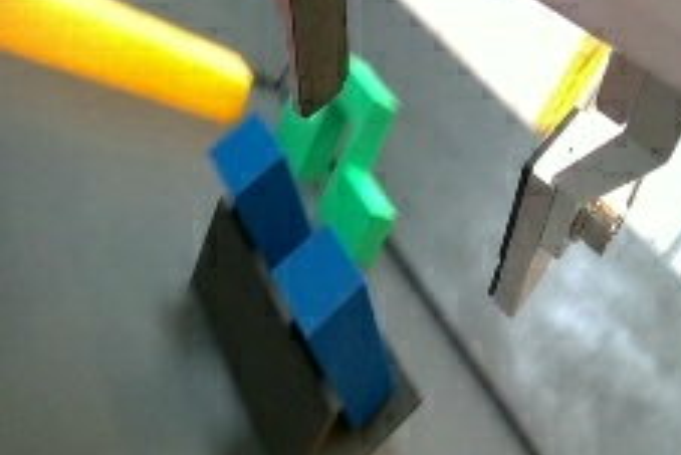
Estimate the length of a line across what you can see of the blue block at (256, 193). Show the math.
Real span ≈ 2.9 cm
Opposite edges: (236, 203), (291, 178)
Span in pixels = √((291 − 236)² + (203 − 178)²) = 60 px
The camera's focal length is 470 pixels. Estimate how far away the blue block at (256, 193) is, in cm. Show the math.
Depth = focal length × real span ÷ span in pixels = 470 × 2.9 ÷ 60 = 22.7 cm
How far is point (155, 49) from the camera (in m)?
0.379
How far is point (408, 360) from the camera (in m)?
0.373
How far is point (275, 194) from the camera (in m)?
0.238
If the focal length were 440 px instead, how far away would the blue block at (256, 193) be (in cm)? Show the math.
Depth = focal length × real span ÷ span in pixels = 440 × 2.9 ÷ 60 = 21.3 cm
